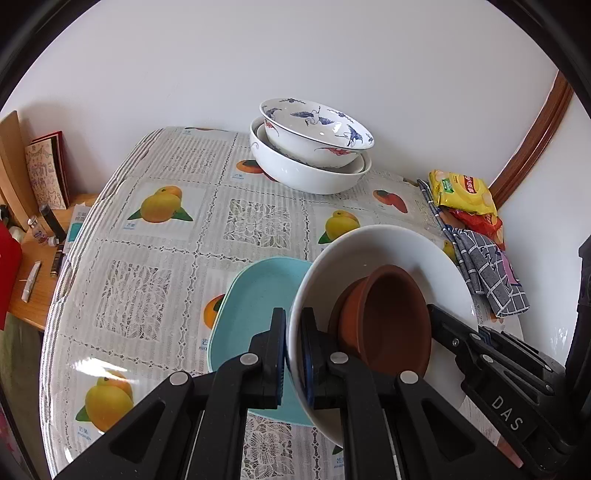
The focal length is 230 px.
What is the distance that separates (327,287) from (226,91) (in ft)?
1.35

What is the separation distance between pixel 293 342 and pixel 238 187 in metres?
0.27

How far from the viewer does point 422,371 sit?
0.342ft

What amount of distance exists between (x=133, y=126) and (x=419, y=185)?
0.69 m

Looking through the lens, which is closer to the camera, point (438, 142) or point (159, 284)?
point (159, 284)

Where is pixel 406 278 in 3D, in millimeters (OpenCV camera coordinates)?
(65, 12, 118)

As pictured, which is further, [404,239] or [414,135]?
[414,135]

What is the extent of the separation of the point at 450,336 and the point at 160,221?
0.30 m

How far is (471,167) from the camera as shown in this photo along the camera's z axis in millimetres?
477

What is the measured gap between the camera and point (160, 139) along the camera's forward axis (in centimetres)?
32.7

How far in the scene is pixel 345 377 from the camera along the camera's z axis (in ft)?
0.22

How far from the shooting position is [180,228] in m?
0.24

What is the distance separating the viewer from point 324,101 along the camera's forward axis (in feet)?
1.19

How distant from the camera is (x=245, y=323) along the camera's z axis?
0.643 ft

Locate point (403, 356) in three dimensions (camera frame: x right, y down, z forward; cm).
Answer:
(6.5, 5.8, 11.2)

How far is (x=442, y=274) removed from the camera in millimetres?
125

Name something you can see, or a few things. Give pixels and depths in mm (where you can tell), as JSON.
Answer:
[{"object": "blue-patterned bowl", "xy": [314, 129], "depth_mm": 368}, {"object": "light blue plate", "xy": [251, 307], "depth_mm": 206}, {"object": "larger white bowl", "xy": [307, 174], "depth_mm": 268}, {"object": "checked grey cloth", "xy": [488, 273]}, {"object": "fruit-print cloth", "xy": [166, 229], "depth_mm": 236}]

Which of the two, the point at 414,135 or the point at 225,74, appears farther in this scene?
the point at 414,135
